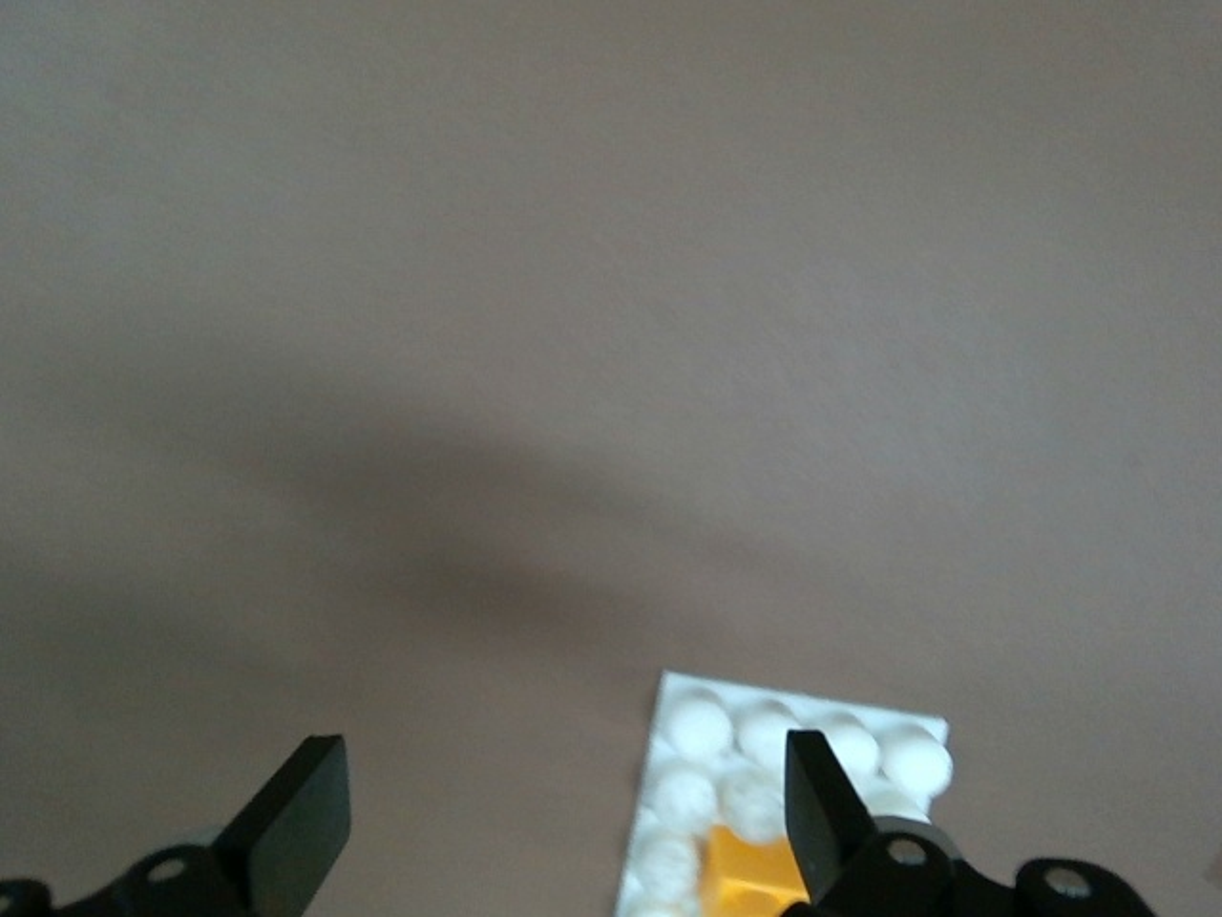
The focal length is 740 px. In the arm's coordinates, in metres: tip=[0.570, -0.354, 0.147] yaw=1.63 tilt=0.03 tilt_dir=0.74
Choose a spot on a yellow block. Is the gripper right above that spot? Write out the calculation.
Yellow block: pixel (749, 879)
Going straight down, the gripper lands at: (586, 570)
Error right in the picture ~ 0.063 m
Error up in the picture ~ -0.118 m
Picture right, in the arm's axes = (cos(yaw), sin(yaw)) = (cos(1.63), sin(1.63)) = (-0.059, 0.998)
Picture up, in the arm's axes = (-sin(yaw), cos(yaw)) = (-0.998, -0.059)
Move = error right * picture right + error up * picture up = 0.063 * (-0.059, 0.998) + (-0.118) * (-0.998, -0.059) = (0.114, 0.070) m
Target = tip + move = (0.570, -0.354) + (0.114, 0.070) = (0.684, -0.284) m
Distance to move = sqrt(0.114**2 + 0.070**2) = 0.134 m
Lined up (within 0.02 m)? 0.134 >= 0.02, so no
